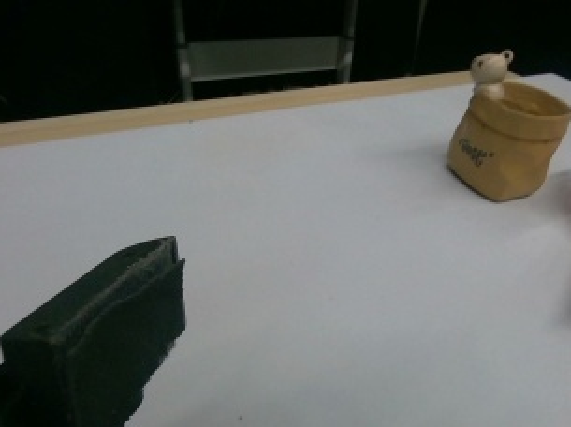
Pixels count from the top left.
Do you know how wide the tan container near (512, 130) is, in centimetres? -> Maybe 7.5cm.
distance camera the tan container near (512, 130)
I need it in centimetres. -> 30.0cm, roughly.
